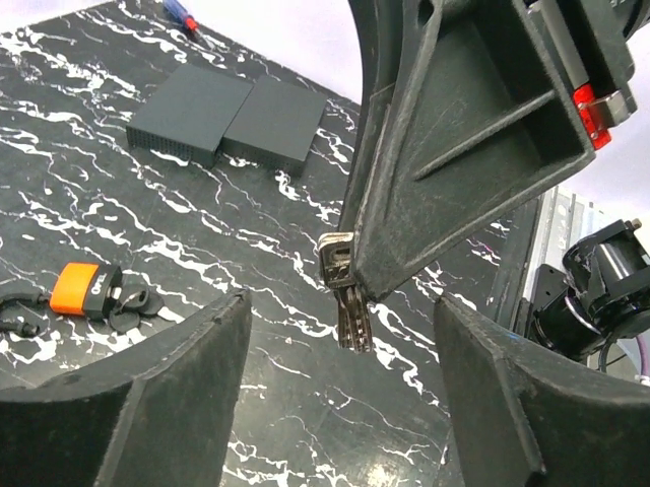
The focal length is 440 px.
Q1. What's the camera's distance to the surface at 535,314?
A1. 47.3 centimetres

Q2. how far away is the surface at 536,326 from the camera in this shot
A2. 46.0 centimetres

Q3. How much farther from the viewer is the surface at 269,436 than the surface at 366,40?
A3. 18.1 centimetres

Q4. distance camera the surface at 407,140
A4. 12.7 centimetres

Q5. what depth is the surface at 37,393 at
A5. 6.3 centimetres

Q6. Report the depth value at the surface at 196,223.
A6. 45.9 centimetres

